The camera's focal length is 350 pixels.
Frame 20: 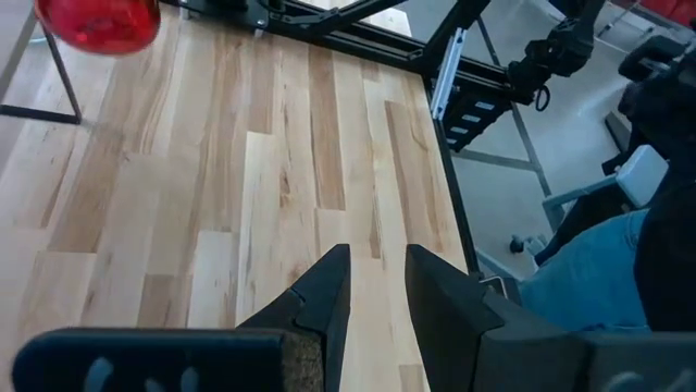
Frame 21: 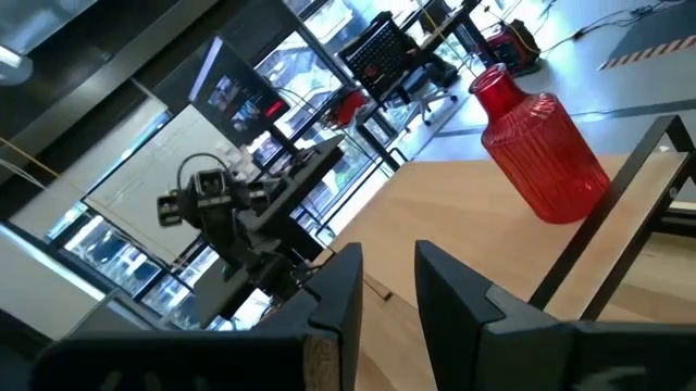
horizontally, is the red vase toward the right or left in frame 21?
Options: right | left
right
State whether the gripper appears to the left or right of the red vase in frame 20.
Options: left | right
right
